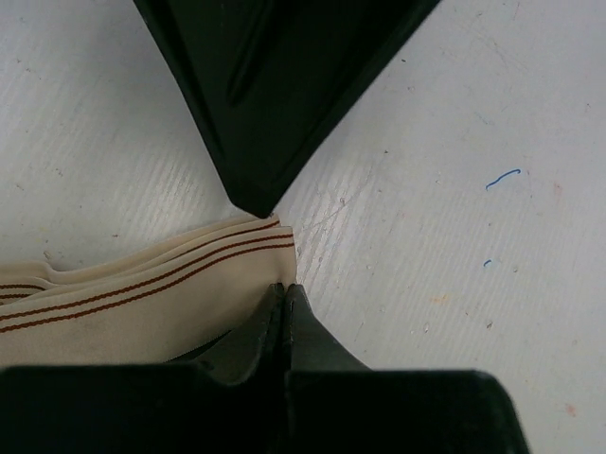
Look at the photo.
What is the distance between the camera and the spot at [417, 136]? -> about 17.7 centimeters
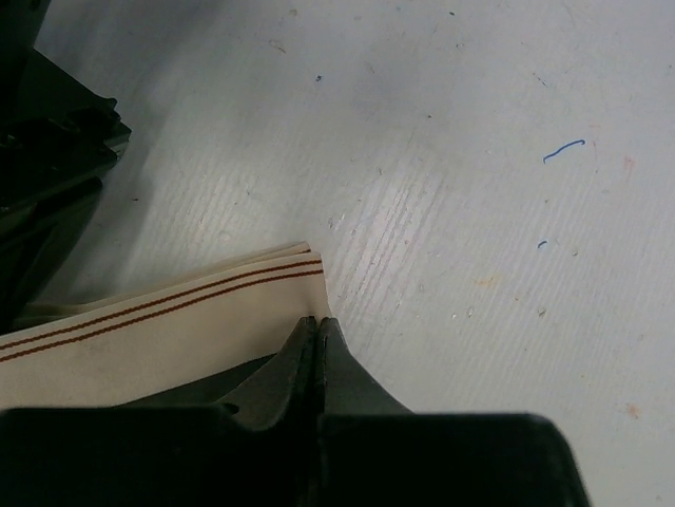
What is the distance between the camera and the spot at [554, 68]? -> about 18.6 centimeters
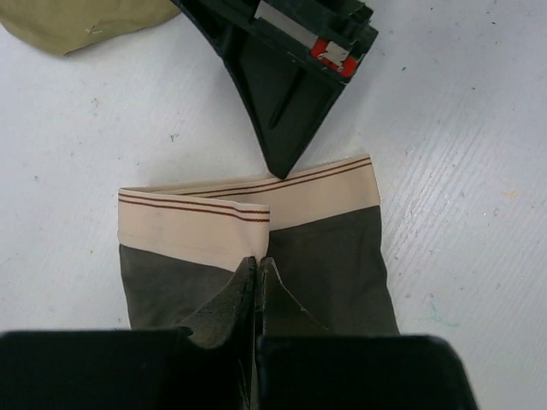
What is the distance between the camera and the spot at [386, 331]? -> about 22.6 centimeters
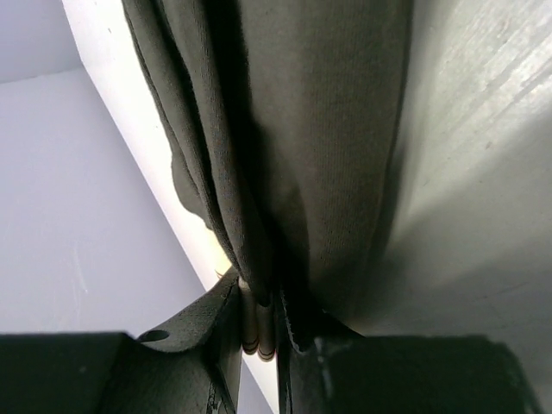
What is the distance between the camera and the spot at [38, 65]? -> about 50.0 centimeters
